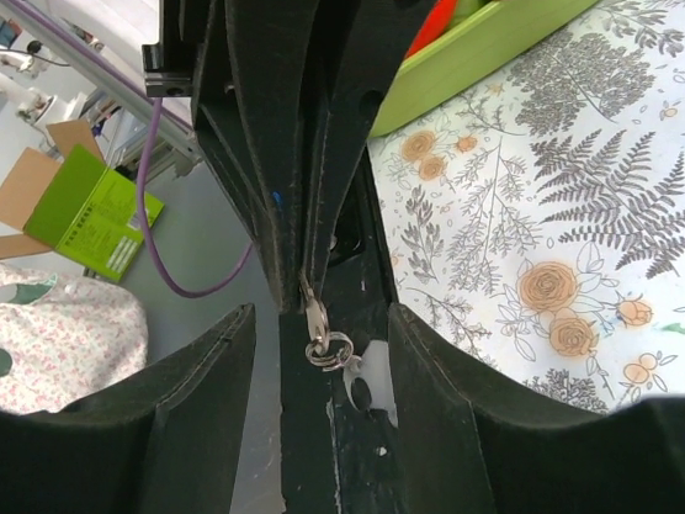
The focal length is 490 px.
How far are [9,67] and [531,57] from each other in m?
1.299

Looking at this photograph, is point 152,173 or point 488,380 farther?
point 152,173

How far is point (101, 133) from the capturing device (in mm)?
1233

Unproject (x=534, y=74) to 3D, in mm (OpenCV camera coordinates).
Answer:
(180, -172, 457)

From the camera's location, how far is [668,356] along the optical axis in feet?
0.936

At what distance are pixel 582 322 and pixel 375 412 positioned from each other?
164 millimetres

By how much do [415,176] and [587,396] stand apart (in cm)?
25.6

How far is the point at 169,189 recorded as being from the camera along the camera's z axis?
2.692 ft

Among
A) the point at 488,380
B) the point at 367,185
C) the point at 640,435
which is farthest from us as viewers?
the point at 367,185

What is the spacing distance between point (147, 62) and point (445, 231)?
0.307m

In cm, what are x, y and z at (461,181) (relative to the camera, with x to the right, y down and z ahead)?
(10.8, -6.9, 44.3)

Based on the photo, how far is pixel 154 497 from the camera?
63 millimetres

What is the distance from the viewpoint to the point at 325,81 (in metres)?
0.135

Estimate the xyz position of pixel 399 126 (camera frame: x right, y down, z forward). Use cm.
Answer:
(6.2, -14.1, 52.3)

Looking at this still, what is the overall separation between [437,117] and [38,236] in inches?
21.49

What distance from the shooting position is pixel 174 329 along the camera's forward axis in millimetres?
599

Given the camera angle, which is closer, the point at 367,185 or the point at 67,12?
the point at 67,12

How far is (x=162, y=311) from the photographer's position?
638 millimetres

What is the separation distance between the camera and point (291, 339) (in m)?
0.470

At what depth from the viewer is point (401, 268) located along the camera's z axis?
434mm

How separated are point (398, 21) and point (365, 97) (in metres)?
0.024

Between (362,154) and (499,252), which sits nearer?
(499,252)

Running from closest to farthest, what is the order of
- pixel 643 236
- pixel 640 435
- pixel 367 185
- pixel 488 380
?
pixel 640 435
pixel 488 380
pixel 643 236
pixel 367 185
